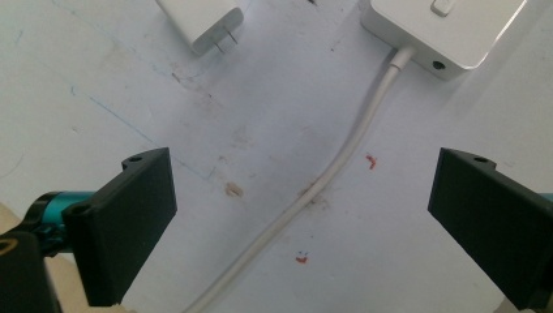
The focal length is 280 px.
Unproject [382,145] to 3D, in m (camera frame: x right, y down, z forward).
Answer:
(0.083, -0.009, 0.220)

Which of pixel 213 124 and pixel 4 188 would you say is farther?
pixel 4 188

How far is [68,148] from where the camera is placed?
0.25 m

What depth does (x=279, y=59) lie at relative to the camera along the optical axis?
227 millimetres

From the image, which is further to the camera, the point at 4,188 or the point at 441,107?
the point at 4,188

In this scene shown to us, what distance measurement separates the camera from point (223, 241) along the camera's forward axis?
0.769 feet

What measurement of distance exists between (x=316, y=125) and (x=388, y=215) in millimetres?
90

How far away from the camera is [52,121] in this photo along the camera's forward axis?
248mm

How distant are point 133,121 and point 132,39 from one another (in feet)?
0.23

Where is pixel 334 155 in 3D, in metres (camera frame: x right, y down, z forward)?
(0.046, -0.001, 0.224)

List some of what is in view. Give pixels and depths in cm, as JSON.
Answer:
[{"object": "charger", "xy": [201, 20], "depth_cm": 20.7}, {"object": "strip", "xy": [450, 30], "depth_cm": 18.7}]

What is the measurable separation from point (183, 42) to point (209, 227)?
156 mm

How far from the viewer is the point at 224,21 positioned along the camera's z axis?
21.3 centimetres

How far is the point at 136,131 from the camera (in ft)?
0.79

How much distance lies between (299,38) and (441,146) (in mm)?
139

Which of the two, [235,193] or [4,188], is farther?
[4,188]

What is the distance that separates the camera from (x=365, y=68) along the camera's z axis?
0.723ft

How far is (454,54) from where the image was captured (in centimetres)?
18.7
